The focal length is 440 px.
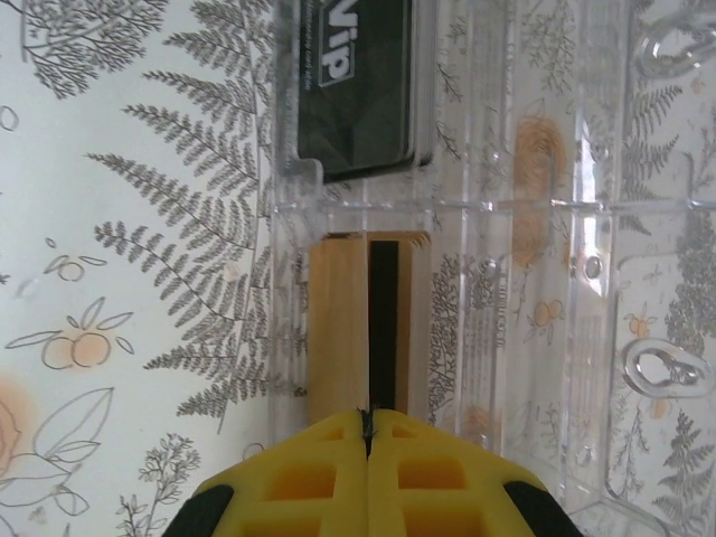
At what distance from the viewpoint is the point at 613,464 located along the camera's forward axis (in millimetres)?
265

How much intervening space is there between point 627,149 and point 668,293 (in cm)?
10.2

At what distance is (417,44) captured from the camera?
115mm

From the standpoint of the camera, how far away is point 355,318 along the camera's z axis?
13.5 cm

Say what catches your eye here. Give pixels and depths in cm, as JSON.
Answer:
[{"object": "tan-orange card", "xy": [339, 324], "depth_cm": 14.2}, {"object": "black card", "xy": [358, 79], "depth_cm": 12.8}]

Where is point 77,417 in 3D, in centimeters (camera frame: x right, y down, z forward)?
(-8.7, 4.6, 13.2)

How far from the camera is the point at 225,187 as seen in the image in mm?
149

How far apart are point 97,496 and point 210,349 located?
5.6cm

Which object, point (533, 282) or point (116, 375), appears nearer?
point (116, 375)

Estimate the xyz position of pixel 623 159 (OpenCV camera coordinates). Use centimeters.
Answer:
(15.3, -6.3, 25.2)

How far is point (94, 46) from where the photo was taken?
0.129 m

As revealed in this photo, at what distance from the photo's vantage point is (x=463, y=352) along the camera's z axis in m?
0.203

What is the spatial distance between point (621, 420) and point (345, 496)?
0.881 ft

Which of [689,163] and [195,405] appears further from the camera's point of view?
[689,163]

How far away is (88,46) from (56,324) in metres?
0.083

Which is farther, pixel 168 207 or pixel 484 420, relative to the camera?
pixel 484 420

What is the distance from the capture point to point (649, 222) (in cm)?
26.8

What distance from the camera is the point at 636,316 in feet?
0.875
